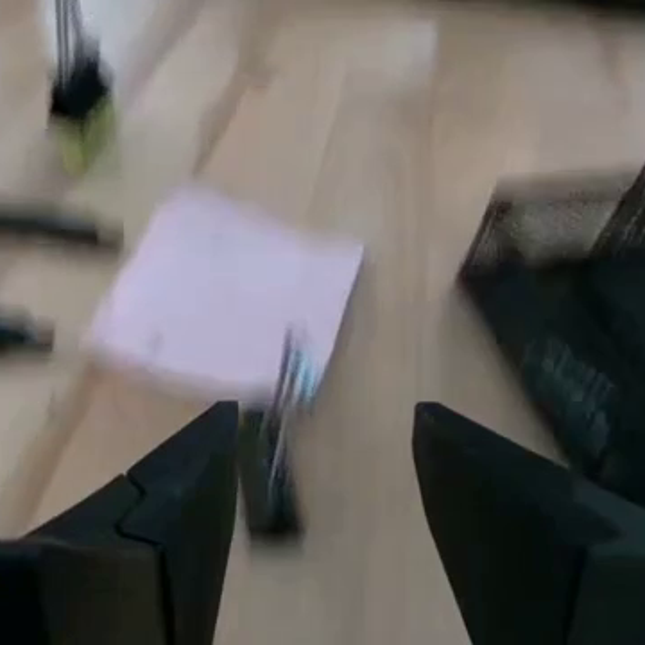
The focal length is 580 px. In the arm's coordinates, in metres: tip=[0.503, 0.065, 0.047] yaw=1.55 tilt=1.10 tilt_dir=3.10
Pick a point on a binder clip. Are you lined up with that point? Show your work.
Binder clip: at (269, 420)
Spot straight below the gripper: (302, 533)
Error right in the image ≈ -0.010 m
Error up in the image ≈ 0.028 m
Image right, in the arm's axes = (cos(yaw), sin(yaw)) = (cos(1.55), sin(1.55)) = (0.021, 1.000)
Image up, in the arm's axes = (-sin(yaw), cos(yaw)) = (-1.000, 0.021)
Move = error right × image right + error up × image up = -0.010 × (0.021, 1.000) + 0.028 × (-1.000, 0.021) = (-0.028, -0.009) m
New position = tip + move = (0.503, 0.065) + (-0.028, -0.009) = (0.475, 0.056) m
Length of the move = √((-0.028)² + (-0.009)²) = 0.029 m
Lined up (within 0.02 m)? 0.029 ≥ 0.02, so no
